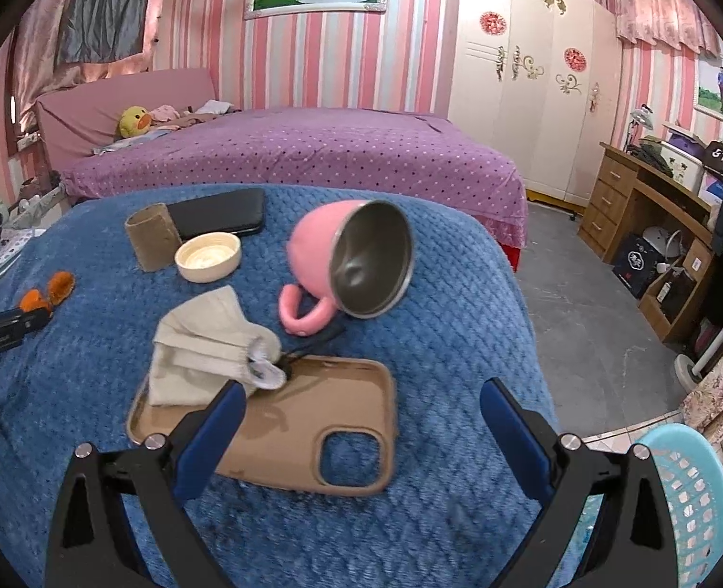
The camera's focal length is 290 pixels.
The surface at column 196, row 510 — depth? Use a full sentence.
Seen from the camera, the surface at column 196, row 510 lies at a depth of 9.4 cm.
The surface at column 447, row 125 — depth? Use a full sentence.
Seen from the camera, the surface at column 447, row 125 lies at a depth of 142.3 cm.
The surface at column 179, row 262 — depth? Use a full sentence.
Seen from the camera, the surface at column 179, row 262 lies at a depth of 21.8 cm.
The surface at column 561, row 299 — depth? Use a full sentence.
Seen from the camera, the surface at column 561, row 299 lies at a depth of 107.3 cm.
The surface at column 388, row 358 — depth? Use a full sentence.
Seen from the camera, the surface at column 388, row 358 lies at a depth of 17.1 cm.
